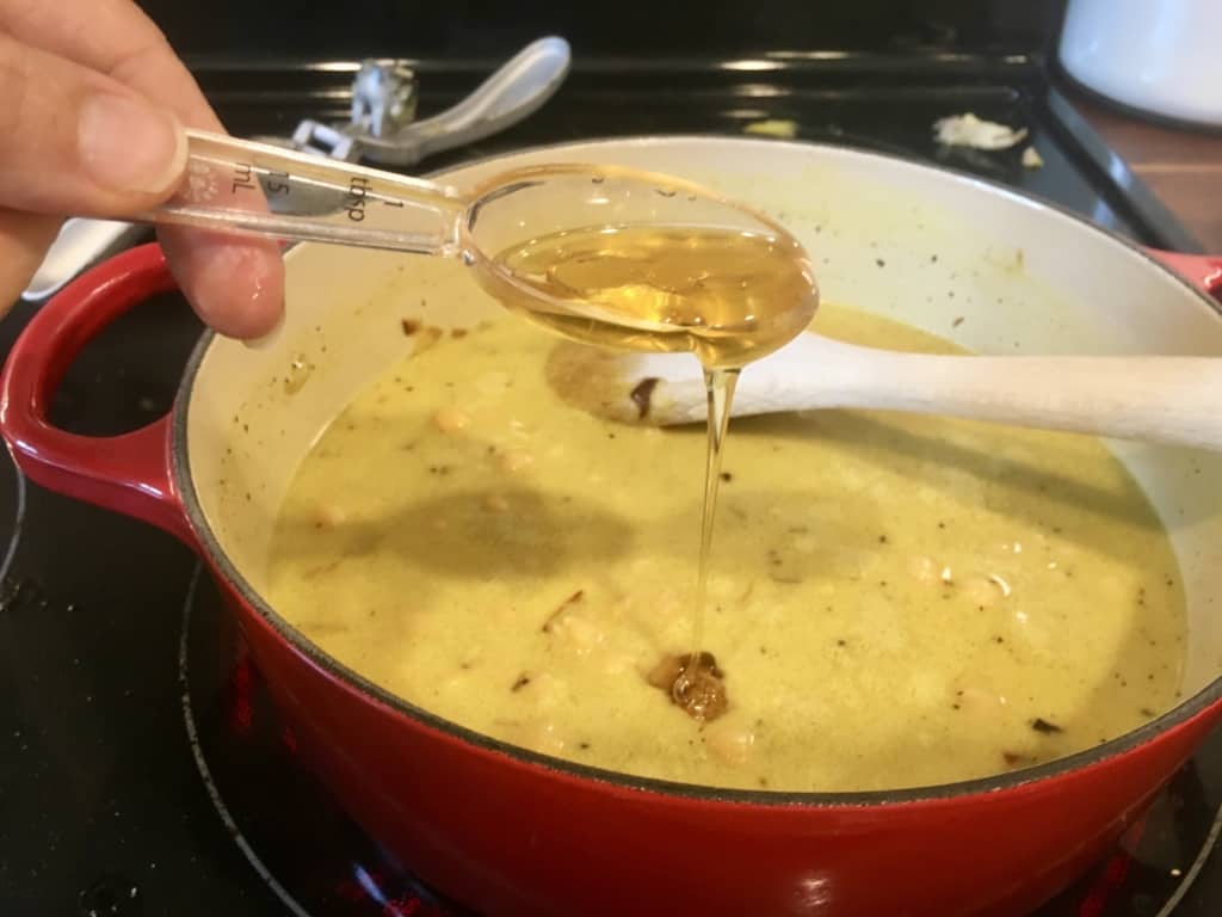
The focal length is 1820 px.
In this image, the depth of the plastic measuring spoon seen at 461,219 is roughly 0.340m.
